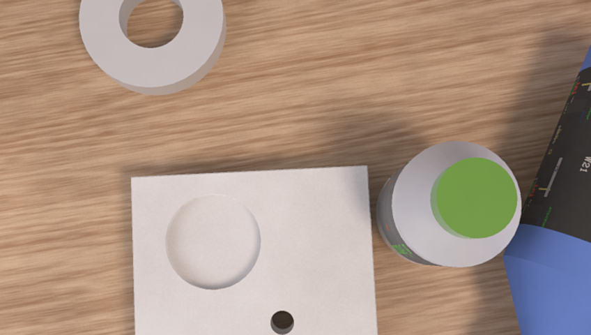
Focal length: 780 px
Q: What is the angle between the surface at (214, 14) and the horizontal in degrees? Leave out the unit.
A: 0
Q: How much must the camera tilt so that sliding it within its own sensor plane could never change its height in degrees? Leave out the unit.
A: 6
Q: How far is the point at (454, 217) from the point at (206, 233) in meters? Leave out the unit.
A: 0.131
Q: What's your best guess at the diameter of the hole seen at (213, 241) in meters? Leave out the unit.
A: 0.045
